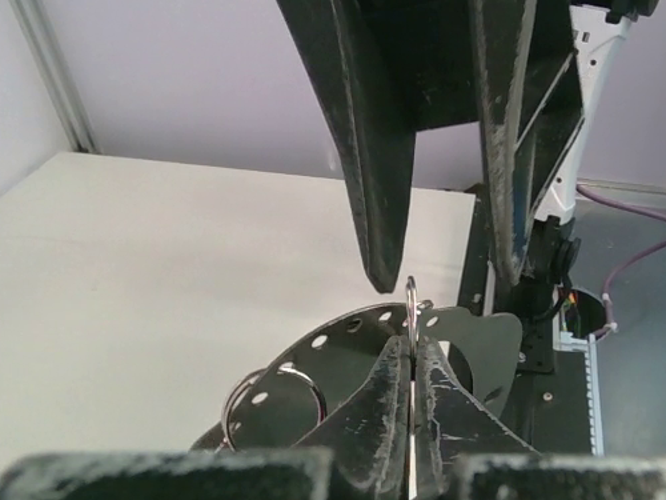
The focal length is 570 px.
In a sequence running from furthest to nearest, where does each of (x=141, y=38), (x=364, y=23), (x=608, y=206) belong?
(x=141, y=38)
(x=608, y=206)
(x=364, y=23)

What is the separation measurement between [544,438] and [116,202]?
700mm

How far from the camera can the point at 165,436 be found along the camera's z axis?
577 mm

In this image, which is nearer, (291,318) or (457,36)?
(457,36)

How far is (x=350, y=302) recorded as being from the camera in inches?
27.65

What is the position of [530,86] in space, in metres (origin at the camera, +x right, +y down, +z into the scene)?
(0.062, -0.052, 0.175)

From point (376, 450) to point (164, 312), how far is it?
0.67 metres

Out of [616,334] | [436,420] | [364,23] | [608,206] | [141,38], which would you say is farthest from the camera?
[141,38]

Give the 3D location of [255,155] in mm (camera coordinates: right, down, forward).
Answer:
(-128, -160, 1015)

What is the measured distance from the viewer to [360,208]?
0.17m

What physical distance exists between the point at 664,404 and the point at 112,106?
3.121ft

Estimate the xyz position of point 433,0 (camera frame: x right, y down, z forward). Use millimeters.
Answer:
(32, -78, 180)

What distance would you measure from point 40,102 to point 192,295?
19.52 inches

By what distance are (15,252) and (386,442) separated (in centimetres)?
86.5

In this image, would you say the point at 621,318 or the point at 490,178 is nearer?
the point at 490,178

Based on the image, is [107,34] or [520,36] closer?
[520,36]

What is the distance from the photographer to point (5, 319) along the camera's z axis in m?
0.73

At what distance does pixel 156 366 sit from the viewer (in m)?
0.65

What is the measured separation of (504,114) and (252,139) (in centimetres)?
87.9

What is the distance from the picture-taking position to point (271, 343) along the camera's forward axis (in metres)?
0.66

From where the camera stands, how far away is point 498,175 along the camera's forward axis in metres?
0.15

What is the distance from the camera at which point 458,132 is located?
2.884ft

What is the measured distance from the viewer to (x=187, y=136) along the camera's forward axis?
3.383ft
